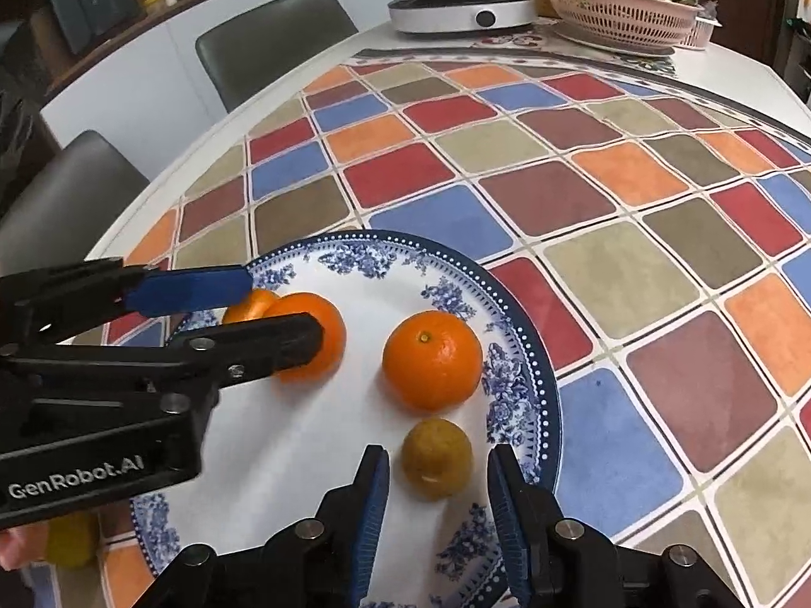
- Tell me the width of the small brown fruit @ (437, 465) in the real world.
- I'd say 2.7 centimetres.
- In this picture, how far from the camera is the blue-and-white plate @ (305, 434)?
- The blue-and-white plate @ (305, 434) sits about 16.4 centimetres away.
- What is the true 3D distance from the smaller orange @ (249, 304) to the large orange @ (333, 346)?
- It comes to 5.2 centimetres.
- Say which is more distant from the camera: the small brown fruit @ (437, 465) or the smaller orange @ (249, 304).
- Probably the smaller orange.
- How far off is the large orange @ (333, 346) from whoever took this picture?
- 16.2 centimetres, roughly.
